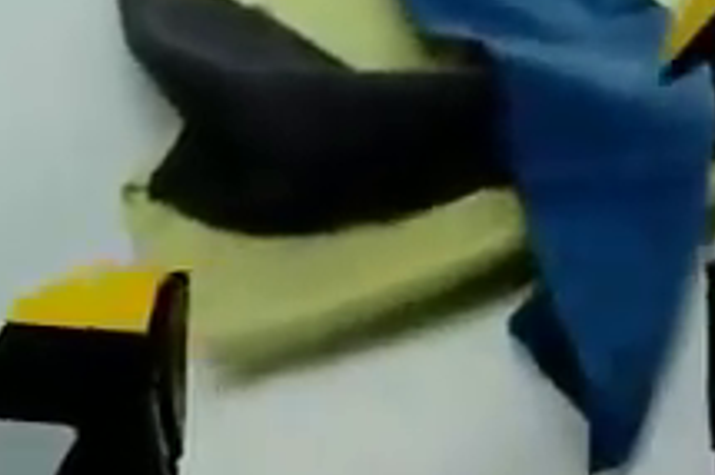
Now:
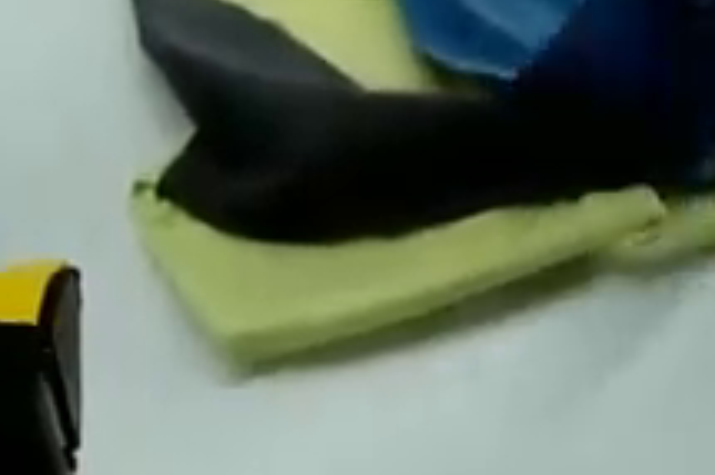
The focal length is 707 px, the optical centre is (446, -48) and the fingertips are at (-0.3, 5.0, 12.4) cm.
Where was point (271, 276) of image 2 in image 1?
[269, 271]
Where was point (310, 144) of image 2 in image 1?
[303, 132]
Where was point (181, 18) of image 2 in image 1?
[166, 13]
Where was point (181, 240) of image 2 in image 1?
[176, 242]
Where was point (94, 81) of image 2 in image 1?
[86, 86]
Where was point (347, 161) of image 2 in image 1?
[341, 146]
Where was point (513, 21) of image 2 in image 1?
out of view
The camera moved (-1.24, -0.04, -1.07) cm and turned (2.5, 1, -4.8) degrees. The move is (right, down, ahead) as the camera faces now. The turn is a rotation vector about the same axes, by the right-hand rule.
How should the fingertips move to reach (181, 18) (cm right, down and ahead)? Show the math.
In image 1: (166, 13)
Lens distortion: noticeable, but triangulation still works here
Corrected for the turn = (166, 13) rotated by (-2.5, -1, 4.8) degrees = (145, 20)
Parallax in x = 145 - 181 = -36 px
Pixels from centre = 145 - 446 = -301 px
Depth = (focal length × move right - pixels from centre × move ahead) / parallax = (707 × (-1.24) - (-301) × (-1.07)) / (-36) = (-876.68 - 322.07) / (-36) = -1198.75 / (-36) = 33.3 cm
Right of the camera ≈ -13.2 cm
Down from the camera ≈ 3.3 cm
From the fingertips = (right, down, depth) - fingertips = (-13.2, 3.3, 33.3) - (-0.3, 5.0, 12.4) = (-12.9, -1.7, 20.9) cm
Would closing now pinch that exact spot? no
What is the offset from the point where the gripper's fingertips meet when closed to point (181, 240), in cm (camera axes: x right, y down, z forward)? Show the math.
In image 1: (176, 242)
Lens distortion: noticeable, but triangulation still works here
Corrected for the turn = (176, 242) rotated by (-2.5, -1, 4.8) degrees = (131, 256)
Parallax in x = 131 - 181 = -50 px
Pixels from centre = 131 - 446 = -315 px
Depth = (focal length × move right - pixels from centre × move ahead) / parallax = (707 × (-1.24) - (-315) × (-1.07)) / (-50) = (-876.68 - 337.05) / (-50) = -1213.73 / (-50) = 24.3 cm
Right of the camera ≈ -10.2 cm
Down from the camera ≈ 11.1 cm
From the fingertips = (right, down, depth) - fingertips = (-10.2, 11.1, 24.3) - (-0.3, 5.0, 12.4) = (-9.9, 6.1, 11.9) cm
Would closing now pinch that exact spot? no
